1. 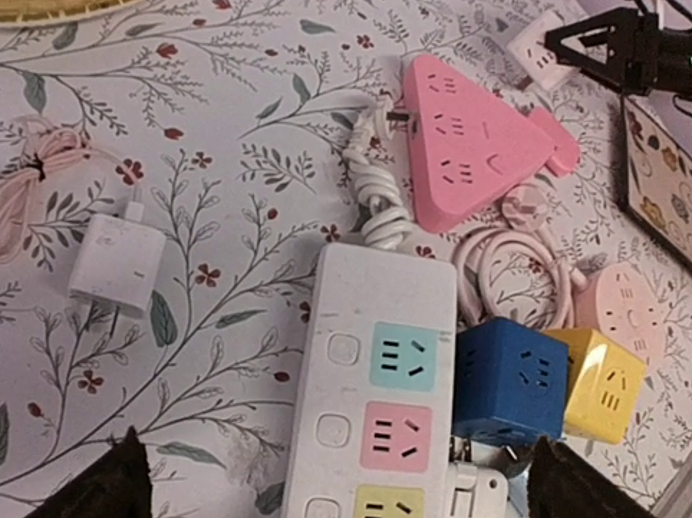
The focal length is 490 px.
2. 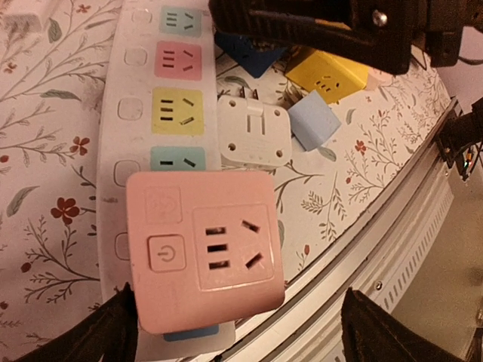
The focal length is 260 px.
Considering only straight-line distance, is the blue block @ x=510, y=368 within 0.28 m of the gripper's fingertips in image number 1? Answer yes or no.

yes

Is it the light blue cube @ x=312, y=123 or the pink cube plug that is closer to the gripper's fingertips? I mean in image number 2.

the pink cube plug

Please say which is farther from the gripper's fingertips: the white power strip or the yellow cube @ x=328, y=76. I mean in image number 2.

the yellow cube

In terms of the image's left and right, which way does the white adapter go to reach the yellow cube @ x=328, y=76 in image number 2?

right

